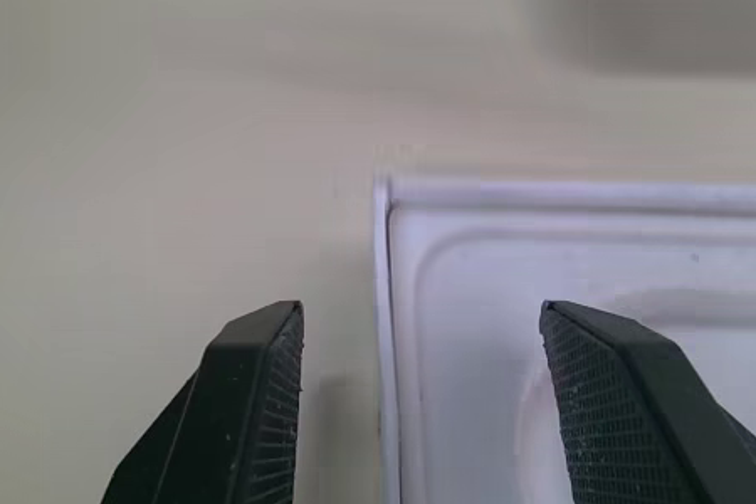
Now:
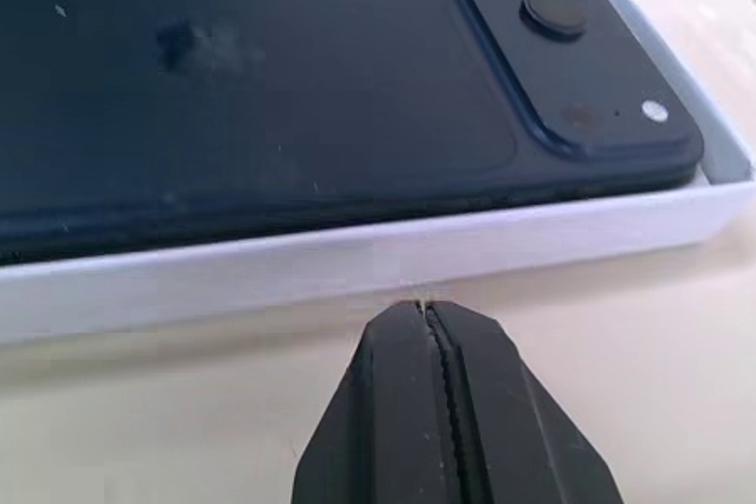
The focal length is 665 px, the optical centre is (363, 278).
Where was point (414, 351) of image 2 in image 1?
on the gripper
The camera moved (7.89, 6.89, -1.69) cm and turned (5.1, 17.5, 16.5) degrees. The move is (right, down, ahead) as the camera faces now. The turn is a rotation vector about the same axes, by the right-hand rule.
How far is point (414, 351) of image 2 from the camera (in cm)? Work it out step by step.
Match in image 1: it moves with the camera, so can't triangulate
Depth ≈ 7.8 cm
